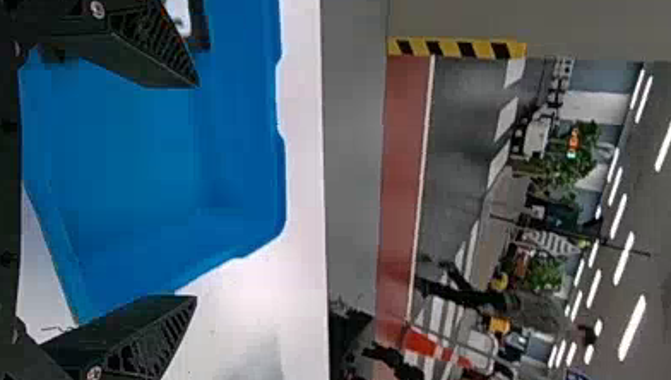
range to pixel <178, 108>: 15.5in.
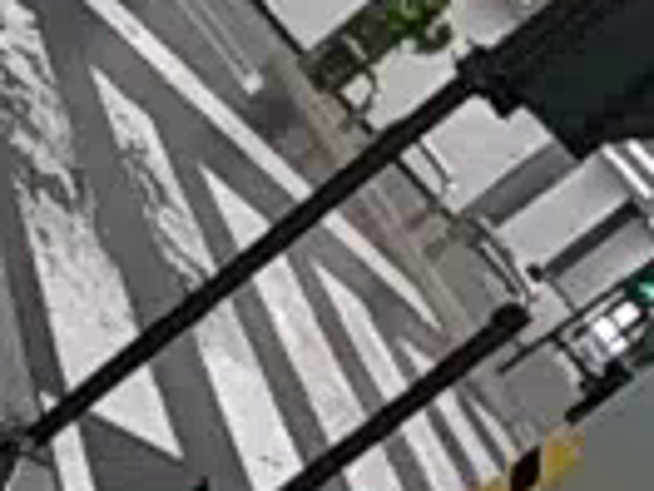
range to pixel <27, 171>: 125.0in.
